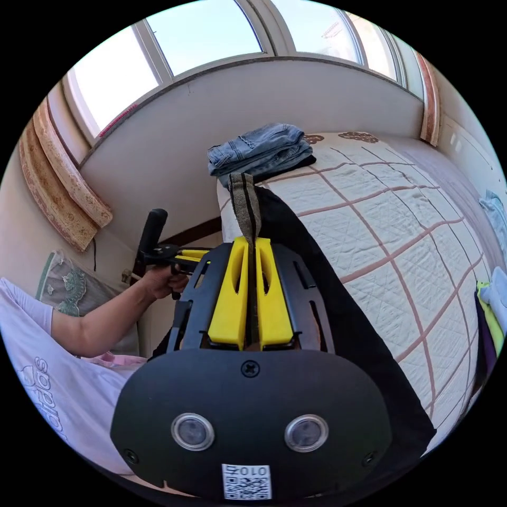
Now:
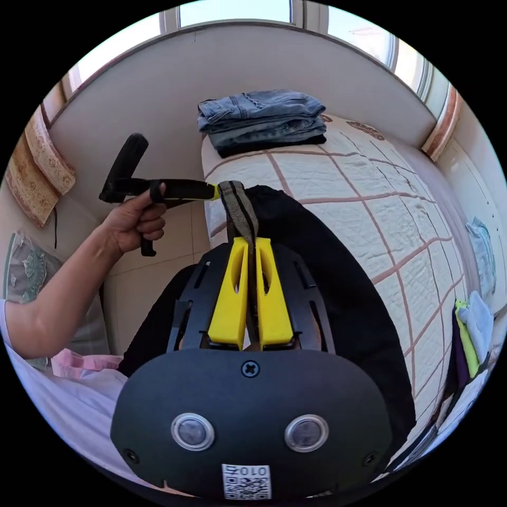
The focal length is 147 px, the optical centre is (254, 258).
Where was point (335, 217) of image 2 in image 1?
[320, 223]
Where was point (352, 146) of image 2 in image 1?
[342, 157]
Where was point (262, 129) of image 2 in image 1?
[257, 165]
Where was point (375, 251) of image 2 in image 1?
[364, 246]
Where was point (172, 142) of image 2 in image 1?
[194, 182]
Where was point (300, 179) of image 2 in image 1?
[290, 199]
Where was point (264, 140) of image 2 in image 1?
[262, 173]
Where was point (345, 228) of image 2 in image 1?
[330, 231]
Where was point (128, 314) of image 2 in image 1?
[161, 332]
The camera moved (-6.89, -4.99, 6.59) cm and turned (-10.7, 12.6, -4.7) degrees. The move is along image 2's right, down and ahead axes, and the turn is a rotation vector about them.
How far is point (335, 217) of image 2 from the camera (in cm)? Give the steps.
Match in image 1: (320, 223)
Lens distortion: too large to triangulate
Depth by eye ≈ 26.5 cm
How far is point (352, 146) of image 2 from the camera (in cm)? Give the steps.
Match in image 1: (342, 157)
Lens distortion: too large to triangulate
Depth by eye ≈ 38.2 cm
